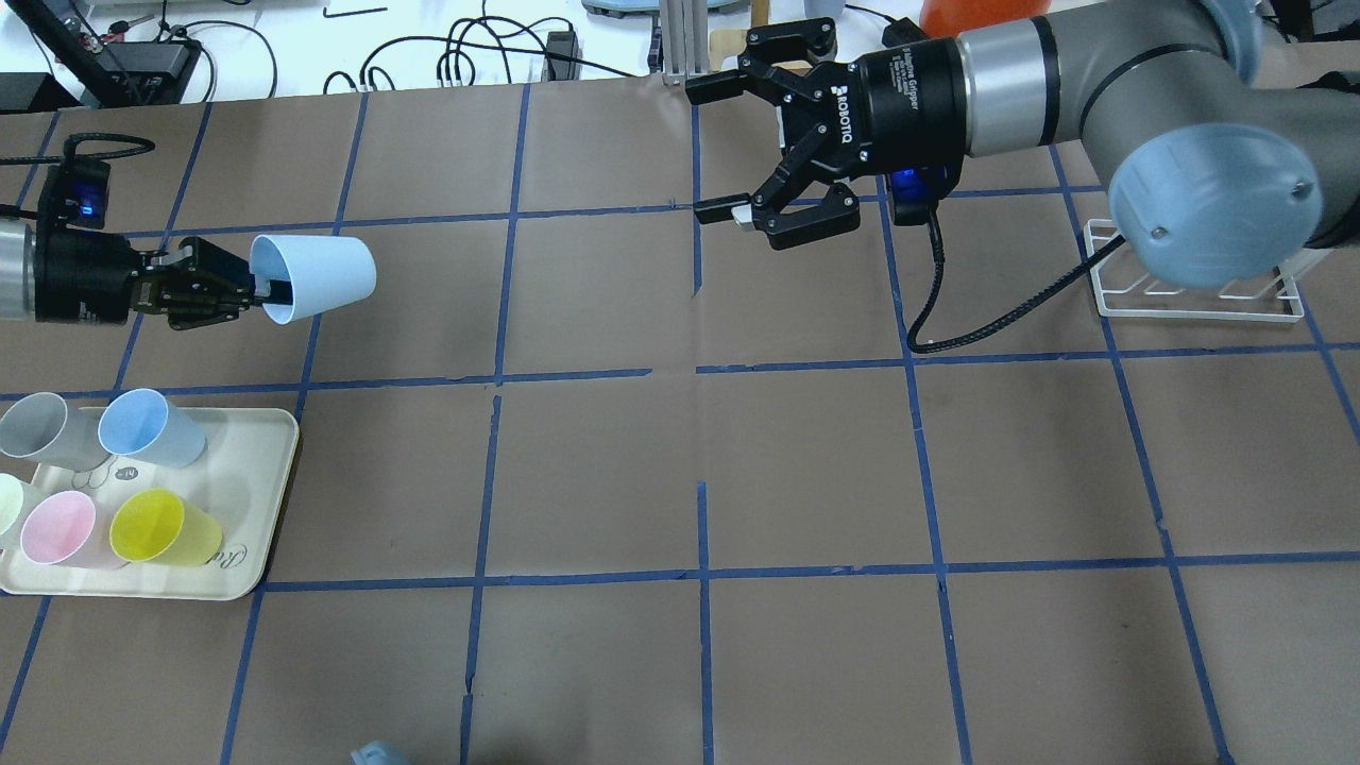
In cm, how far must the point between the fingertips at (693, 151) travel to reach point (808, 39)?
10.3
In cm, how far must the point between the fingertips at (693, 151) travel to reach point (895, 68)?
13.8
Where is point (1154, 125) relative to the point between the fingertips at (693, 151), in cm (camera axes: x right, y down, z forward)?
22.1, 3.3, -14.5
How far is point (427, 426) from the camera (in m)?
0.872
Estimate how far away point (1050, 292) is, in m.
0.917
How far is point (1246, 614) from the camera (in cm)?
74.3
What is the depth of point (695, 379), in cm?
87.6
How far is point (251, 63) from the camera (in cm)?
125.6
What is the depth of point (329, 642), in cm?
77.5
